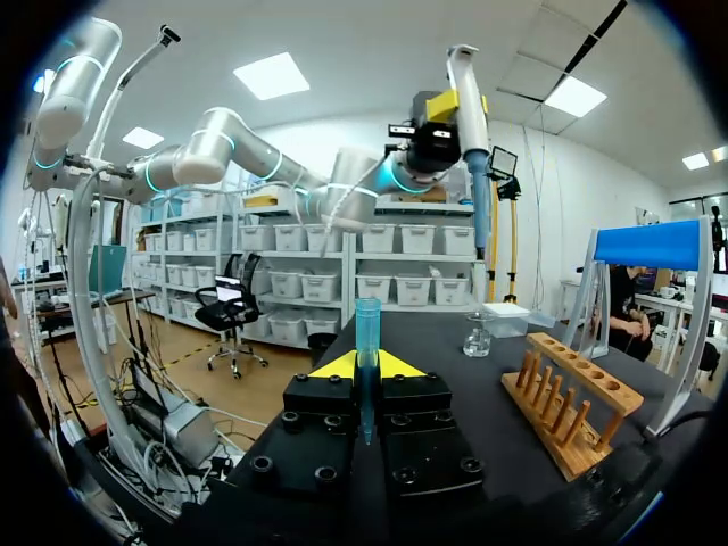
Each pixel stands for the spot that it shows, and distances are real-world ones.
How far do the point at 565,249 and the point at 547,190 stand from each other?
2.435 ft

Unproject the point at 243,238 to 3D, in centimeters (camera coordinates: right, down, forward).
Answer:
(-118.2, -26.0, 206.0)

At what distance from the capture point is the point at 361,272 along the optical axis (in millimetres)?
2236

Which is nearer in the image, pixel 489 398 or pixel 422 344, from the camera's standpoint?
pixel 489 398

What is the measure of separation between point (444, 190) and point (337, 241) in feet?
3.58

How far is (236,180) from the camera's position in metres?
2.51

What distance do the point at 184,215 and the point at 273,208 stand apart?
1.31 metres

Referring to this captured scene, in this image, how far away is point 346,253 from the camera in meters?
1.97

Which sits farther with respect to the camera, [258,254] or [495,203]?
[258,254]

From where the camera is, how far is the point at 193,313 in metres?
2.27

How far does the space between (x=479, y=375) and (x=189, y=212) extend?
10.343 ft

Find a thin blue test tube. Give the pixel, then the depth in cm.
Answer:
[366, 330], 10.3 cm

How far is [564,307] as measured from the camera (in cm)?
207.7

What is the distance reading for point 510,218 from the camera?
222.4 cm

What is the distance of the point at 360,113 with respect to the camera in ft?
7.96

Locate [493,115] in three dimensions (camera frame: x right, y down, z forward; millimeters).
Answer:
(1460, -1759, 2129)

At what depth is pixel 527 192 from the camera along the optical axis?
221.1cm
